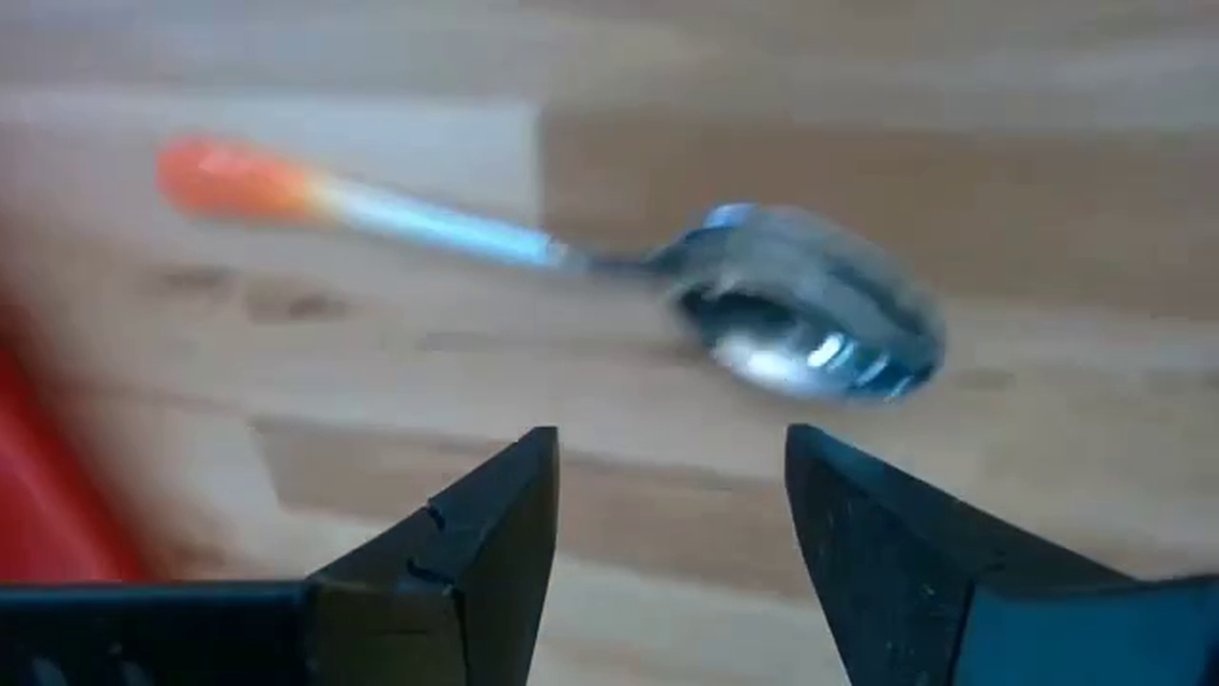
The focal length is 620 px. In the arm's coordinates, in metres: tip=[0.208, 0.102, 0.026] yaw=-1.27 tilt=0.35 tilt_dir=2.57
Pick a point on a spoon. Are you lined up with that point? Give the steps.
Spoon: at (764, 313)
Going straight down, the gripper lands at: (712, 340)
Error right in the image ≈ 0.010 m
Error up in the image ≈ 0.016 m
Image right, in the arm's axes = (cos(yaw), sin(yaw)) = (cos(-1.27), sin(-1.27)) = (0.296, -0.955)
Image up, in the arm's axes = (-sin(yaw), cos(yaw)) = (0.955, 0.296)
Move = error right × image right + error up × image up = 0.010 × (0.296, -0.955) + 0.016 × (0.955, 0.296) = (0.018, -0.005) m
Goal = tip + move = (0.208, 0.102) + (0.018, -0.005) = (0.226, 0.097) m
Distance to move = √(0.018² + (-0.005)²) = 0.019 m
Lined up (within 0.02 m)? 0.019 < 0.02, so yes
